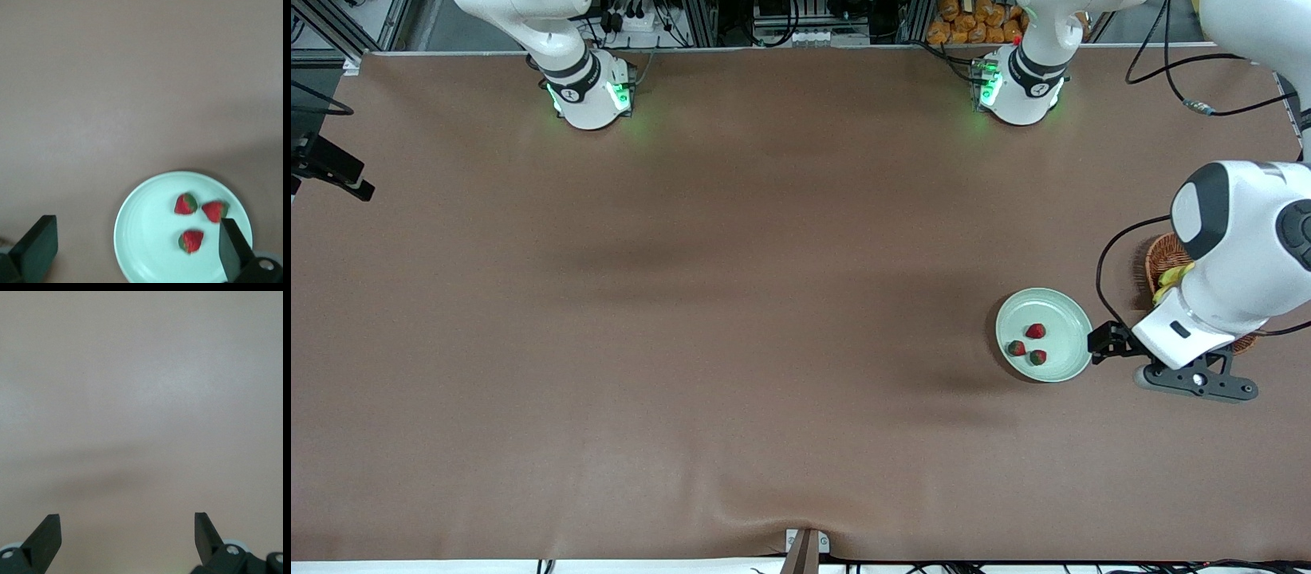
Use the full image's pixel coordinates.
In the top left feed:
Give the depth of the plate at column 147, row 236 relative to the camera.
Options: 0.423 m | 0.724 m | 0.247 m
0.423 m
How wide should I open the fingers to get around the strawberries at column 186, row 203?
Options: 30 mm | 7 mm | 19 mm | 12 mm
30 mm
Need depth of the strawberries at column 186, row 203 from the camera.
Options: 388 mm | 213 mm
388 mm
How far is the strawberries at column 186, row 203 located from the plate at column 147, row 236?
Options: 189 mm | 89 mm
89 mm
